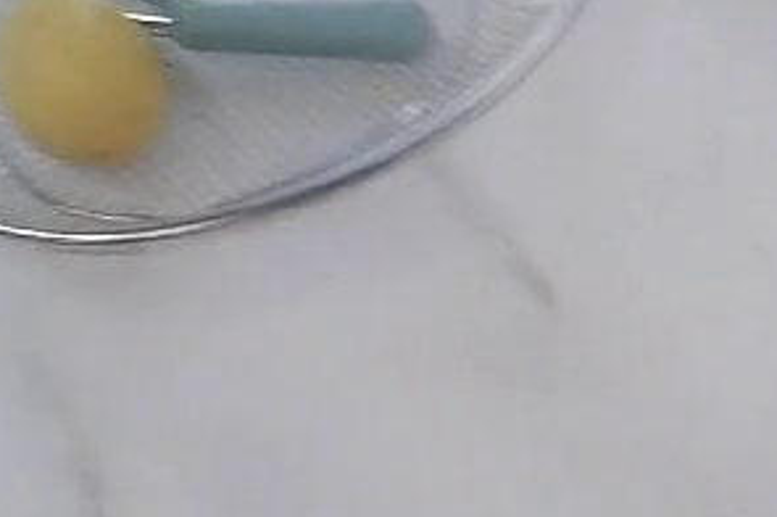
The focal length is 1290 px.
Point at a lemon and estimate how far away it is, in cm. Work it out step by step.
Pixel: (75, 69)
Opposite edges: (24, 132), (132, 23)
Size in the image = √((132 − 24)² + (132 − 23)²) = 153 px
Real size ≈ 5.4 cm
Distance = focal length × real size / size in the image = 1290 × 5.4 / 153 = 45.5 cm
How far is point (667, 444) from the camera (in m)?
0.469
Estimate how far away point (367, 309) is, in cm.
48.3
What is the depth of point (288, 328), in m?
0.474
